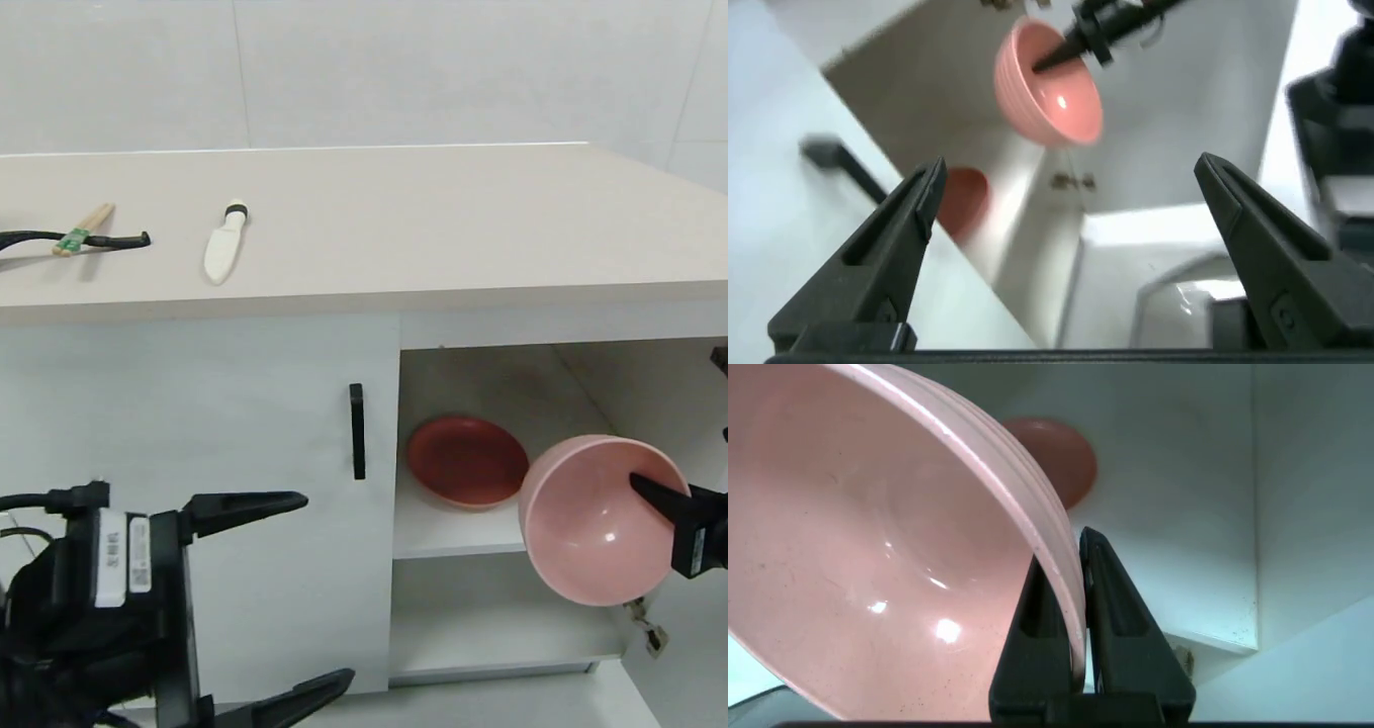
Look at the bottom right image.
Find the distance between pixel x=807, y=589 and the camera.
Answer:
14.7 centimetres
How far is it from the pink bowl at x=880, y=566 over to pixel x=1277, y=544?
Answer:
29.5 centimetres
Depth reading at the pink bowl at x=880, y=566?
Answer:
15.9 centimetres
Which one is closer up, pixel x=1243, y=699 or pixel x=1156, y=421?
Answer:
Pixel x=1243, y=699
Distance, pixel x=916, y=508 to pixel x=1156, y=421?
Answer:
33.8 centimetres
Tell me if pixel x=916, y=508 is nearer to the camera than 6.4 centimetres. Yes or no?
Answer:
No
